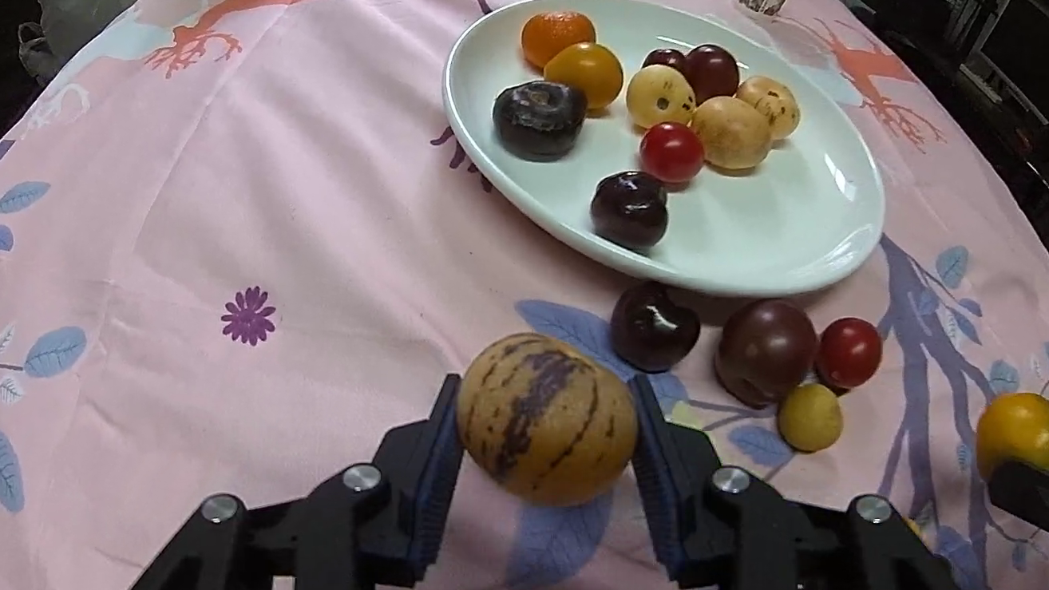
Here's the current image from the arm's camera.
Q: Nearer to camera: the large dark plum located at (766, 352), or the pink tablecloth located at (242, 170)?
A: The large dark plum.
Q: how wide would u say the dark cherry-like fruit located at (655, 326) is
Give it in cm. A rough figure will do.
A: 3 cm.
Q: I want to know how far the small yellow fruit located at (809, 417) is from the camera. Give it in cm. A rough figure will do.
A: 16 cm.
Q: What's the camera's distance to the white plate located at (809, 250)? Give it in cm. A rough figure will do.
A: 23 cm.
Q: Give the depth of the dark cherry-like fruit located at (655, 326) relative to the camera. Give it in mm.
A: 172 mm.
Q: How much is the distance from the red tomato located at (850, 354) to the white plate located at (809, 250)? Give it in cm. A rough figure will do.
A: 7 cm.
